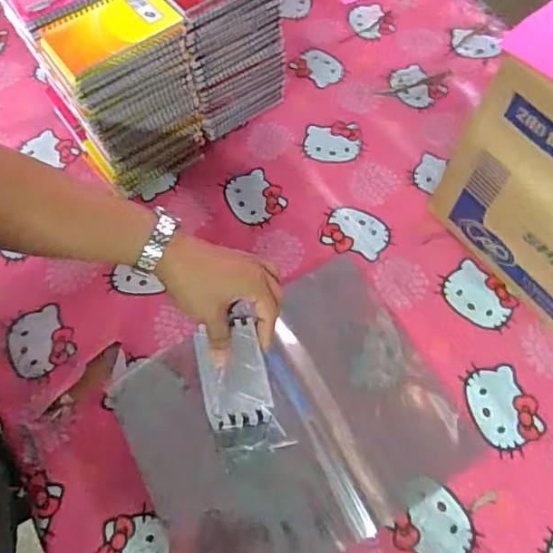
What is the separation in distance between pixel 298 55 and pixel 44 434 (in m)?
0.635

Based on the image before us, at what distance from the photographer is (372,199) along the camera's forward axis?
716 millimetres

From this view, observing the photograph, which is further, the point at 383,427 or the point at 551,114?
the point at 383,427

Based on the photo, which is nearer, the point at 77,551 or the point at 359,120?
the point at 77,551

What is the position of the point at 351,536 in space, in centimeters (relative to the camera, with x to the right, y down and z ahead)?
(6.7, 23.9, 56.9)

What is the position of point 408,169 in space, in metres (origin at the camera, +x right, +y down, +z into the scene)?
(0.178, -0.152, 0.733)

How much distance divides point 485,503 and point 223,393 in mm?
295

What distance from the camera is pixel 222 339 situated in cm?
48.9

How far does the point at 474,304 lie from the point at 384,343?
0.396ft

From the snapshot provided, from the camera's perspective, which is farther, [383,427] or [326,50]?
[326,50]

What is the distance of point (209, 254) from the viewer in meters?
0.457

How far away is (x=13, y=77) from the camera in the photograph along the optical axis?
0.775 m

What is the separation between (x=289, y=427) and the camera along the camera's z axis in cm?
60.6

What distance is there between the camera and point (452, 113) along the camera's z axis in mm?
762

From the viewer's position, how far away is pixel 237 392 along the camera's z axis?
1.582 ft

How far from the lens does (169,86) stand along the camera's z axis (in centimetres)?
58.5

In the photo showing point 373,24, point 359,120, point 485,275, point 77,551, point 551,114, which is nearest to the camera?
point 551,114

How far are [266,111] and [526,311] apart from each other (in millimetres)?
422

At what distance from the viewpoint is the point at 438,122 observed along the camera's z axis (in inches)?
29.83

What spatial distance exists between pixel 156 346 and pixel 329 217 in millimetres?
271

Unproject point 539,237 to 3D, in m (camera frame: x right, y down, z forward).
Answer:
(0.263, -0.045, 0.562)

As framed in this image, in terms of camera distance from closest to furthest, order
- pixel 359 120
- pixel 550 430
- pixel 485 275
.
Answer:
pixel 550 430
pixel 485 275
pixel 359 120

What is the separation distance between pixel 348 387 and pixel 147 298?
0.253 meters
